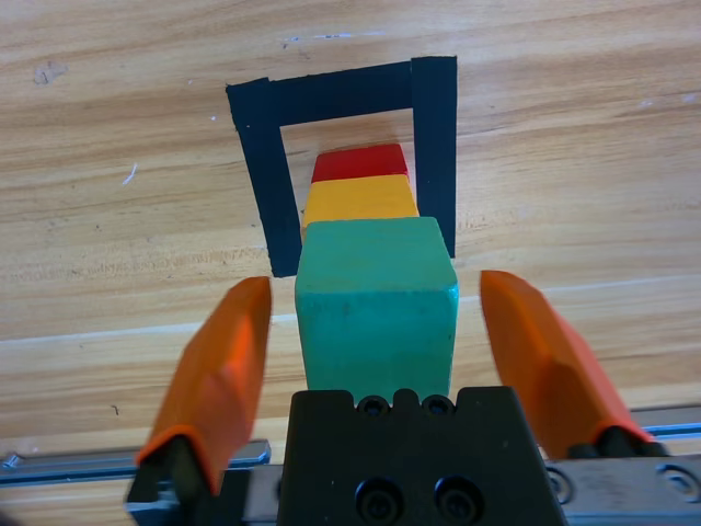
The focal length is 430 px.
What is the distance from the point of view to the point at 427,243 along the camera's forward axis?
119mm

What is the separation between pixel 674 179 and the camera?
0.214 m

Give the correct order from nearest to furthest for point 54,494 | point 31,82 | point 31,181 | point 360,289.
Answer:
point 360,289
point 31,82
point 31,181
point 54,494

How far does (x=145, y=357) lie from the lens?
0.278 m

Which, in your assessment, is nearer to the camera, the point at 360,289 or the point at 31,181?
the point at 360,289

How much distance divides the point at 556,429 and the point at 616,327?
0.672 ft

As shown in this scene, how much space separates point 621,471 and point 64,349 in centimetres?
30.8

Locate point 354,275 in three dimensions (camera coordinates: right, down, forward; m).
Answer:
(0.001, 0.002, 0.109)

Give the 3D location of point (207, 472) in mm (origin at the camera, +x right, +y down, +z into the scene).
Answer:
(-28, 40, 84)

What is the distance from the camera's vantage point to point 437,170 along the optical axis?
212 mm

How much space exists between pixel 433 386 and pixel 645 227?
0.183 meters

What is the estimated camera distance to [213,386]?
94mm

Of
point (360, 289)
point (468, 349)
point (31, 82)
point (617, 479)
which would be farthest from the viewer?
point (468, 349)

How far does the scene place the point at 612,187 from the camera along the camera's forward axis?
21.6 cm

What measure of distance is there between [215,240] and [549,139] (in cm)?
17.6

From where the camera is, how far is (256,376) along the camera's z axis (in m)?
0.116

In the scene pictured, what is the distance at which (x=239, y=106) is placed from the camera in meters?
0.196

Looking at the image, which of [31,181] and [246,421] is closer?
[246,421]

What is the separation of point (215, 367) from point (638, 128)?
215 millimetres

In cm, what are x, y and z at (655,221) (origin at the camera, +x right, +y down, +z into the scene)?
(16.2, -2.4, 22.6)

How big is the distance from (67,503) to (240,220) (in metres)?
0.327

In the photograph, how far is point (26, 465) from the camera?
328mm

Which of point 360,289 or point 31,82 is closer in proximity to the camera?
point 360,289
